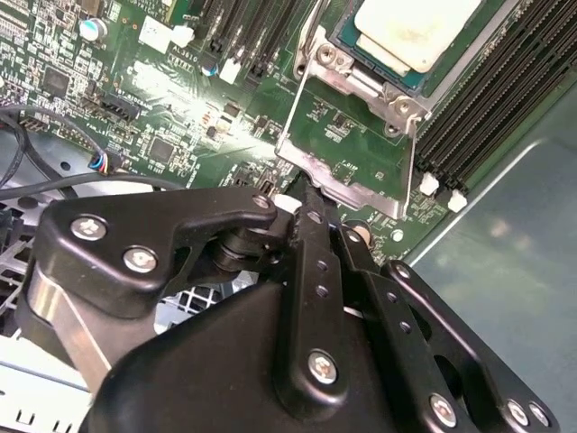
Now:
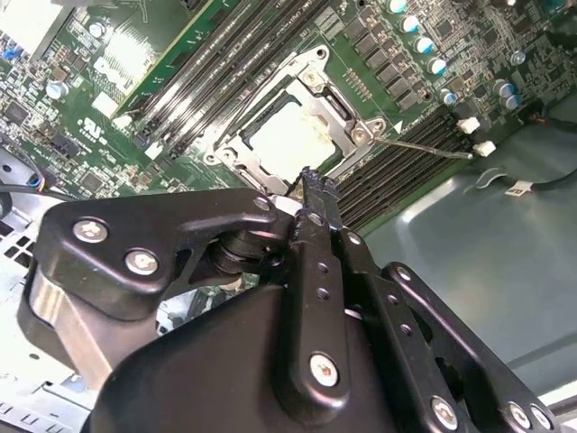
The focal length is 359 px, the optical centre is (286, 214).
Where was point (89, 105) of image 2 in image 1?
[136, 42]
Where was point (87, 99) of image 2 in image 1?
[132, 34]
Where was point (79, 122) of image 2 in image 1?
[129, 70]
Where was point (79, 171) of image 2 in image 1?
[144, 140]
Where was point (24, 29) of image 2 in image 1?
out of view
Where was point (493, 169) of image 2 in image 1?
out of view
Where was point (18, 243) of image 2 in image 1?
hidden
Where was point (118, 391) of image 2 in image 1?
on the gripper
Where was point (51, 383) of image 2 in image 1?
hidden
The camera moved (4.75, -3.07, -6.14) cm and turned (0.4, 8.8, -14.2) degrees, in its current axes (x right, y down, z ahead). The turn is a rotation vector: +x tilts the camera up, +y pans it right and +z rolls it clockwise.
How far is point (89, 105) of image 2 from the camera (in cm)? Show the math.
Match in image 1: (136, 42)
Lens distortion: small
With the camera's turn undone = (136, 42) rotated by (-0.4, -8.8, 14.2) degrees = (119, -8)
Parallax in y = -8 - 105 = -113 px
Pixels from centre = -8 - 214 = -222 px
Depth = (focal length · move down - pixels from centre · move ahead) / parallax = (359 · (-3.07) - (-222) · (-6.14)) / (-113) = (-1102.13 - 1363.08) / (-113) = -2465.21 / (-113) = 21.8 cm
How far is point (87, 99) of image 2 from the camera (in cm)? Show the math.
Match in image 1: (132, 34)
Lens distortion: small
With the camera's turn undone = (132, 34) rotated by (-0.4, -8.8, 14.2) degrees = (117, -17)
Parallax in y = -17 - 99 = -116 px
Pixels from centre = -17 - 214 = -231 px
Depth = (focal length · move down - pixels from centre · move ahead) / parallax = (359 · (-3.07) - (-231) · (-6.14)) / (-116) = (-1102.13 - 1418.34) / (-116) = -2520.47 / (-116) = 21.7 cm
